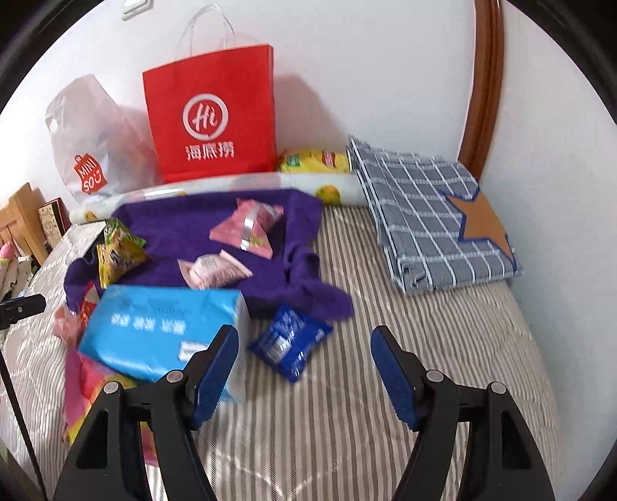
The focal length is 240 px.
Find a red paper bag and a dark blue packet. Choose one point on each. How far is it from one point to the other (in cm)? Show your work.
Red paper bag: at (212, 120), depth: about 31.7 cm
Dark blue packet: at (289, 341), depth: about 20.2 cm
Difference across the image: about 34.1 cm
Depth difference = 31.7 - 20.2 = 11.5 cm
Distance = sqrt(difference across the image^2 + depth difference^2) = sqrt(34.1^2 + 11.5^2) = 36.0 cm
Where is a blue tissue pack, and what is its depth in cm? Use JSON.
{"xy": [162, 328], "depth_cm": 15.5}
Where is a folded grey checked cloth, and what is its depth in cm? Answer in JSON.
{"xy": [432, 216], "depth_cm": 32.3}
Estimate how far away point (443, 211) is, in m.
0.34
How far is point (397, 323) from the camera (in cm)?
23.7
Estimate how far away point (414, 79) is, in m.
0.35
